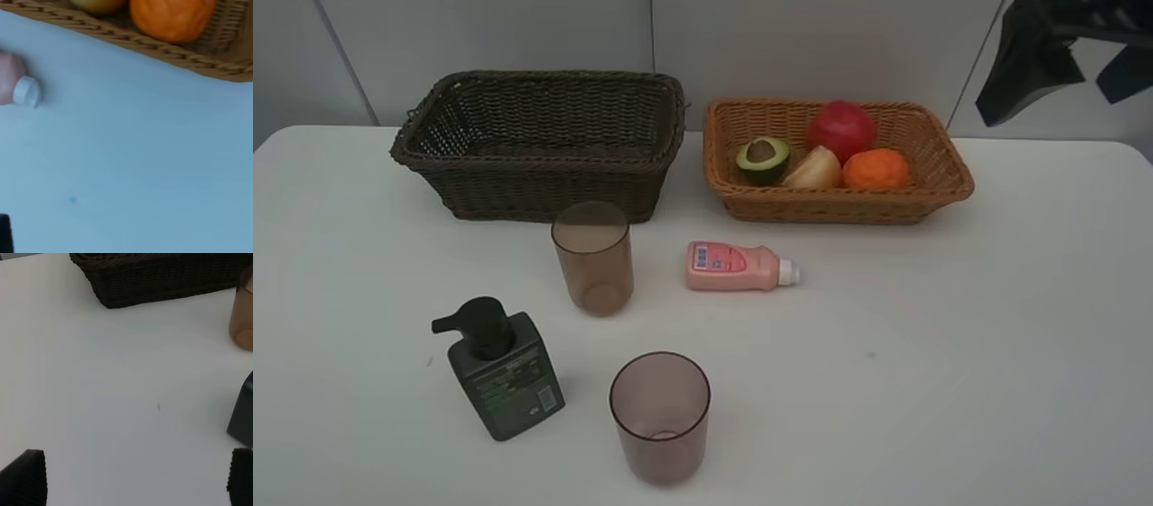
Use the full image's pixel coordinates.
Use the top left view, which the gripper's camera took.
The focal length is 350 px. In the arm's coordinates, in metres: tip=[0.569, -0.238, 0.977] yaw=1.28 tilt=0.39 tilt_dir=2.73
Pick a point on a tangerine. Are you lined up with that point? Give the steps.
Tangerine: pixel (172, 17)
Spot straight below the gripper: (130, 170)
Error right in the image ≈ 0.031 m
Error up in the image ≈ 0.127 m
Image right, in the arm's axes = (cos(yaw), sin(yaw)) = (cos(1.28), sin(1.28)) = (0.287, 0.958)
Image up, in the arm's axes = (-sin(yaw), cos(yaw)) = (-0.958, 0.287)
Move = error right × image right + error up × image up = 0.031 × (0.287, 0.958) + 0.127 × (-0.958, 0.287) = (-0.113, 0.066) m
New position = tip + move = (0.569, -0.238) + (-0.113, 0.066) = (0.456, -0.172) m
Distance to move = √((-0.113)² + 0.066²) = 0.131 m
Lined up (within 0.02 m)? 0.131 ≥ 0.02, so no
